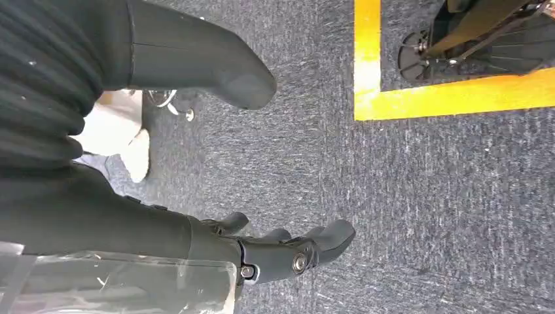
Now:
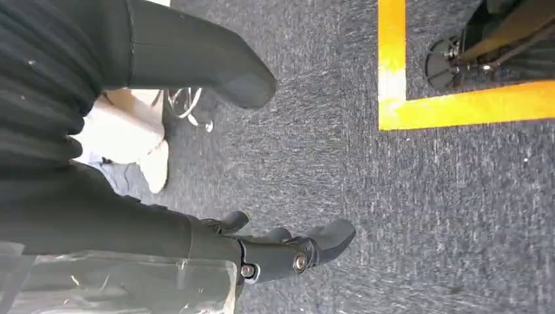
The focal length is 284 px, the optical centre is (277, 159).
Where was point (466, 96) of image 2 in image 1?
[435, 88]
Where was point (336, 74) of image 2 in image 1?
[313, 64]
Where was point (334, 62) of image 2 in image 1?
[312, 52]
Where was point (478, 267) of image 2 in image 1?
[443, 250]
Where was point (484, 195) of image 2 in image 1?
[450, 182]
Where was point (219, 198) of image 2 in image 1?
[201, 188]
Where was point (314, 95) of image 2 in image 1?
[293, 86]
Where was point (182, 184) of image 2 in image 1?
[164, 173]
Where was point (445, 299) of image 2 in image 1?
[413, 280]
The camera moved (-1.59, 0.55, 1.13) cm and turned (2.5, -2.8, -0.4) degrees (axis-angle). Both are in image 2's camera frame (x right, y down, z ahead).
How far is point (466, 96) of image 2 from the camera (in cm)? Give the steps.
In image 1: (435, 88)
Lens distortion: small
With the camera's turn undone = (435, 88) rotated by (-2.5, 2.8, 0.4) degrees = (452, 100)
Parallax in x = 452 - 466 = -14 px
Pixels from centre = 452 - 277 = 175 px
Depth = (focal length × move right - pixels from centre × move ahead) / parallax = (284 × (-1.59) - 175 × 1.13) / (-14) = (-451.56 - 197.75) / (-14) = -649.31 / (-14) = 46.4 cm
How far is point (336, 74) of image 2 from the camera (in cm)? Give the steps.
In image 1: (313, 64)
Lens distortion: small
With the camera's turn undone = (313, 64) rotated by (-2.5, 2.8, 0.4) degrees = (327, 77)
Parallax in x = 327 - 336 = -9 px, too small to triangulate
Depth by eye ≈ 62.4 cm
